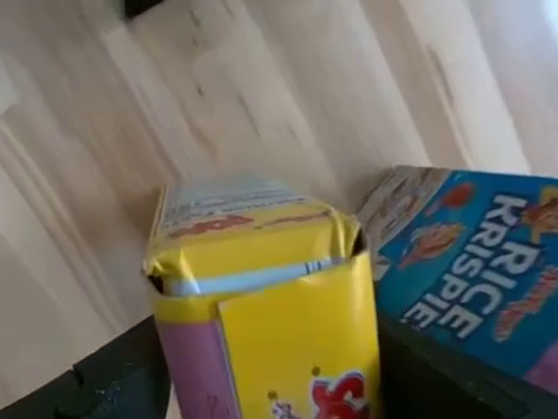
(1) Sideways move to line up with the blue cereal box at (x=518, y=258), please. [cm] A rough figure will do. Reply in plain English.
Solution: To line the gripper up with the blue cereal box at (x=518, y=258), it needs to move 7 cm to the right.
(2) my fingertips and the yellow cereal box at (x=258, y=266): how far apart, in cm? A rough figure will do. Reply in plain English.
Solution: The separation between the fingertips and the yellow cereal box at (x=258, y=266) measures 4 cm.
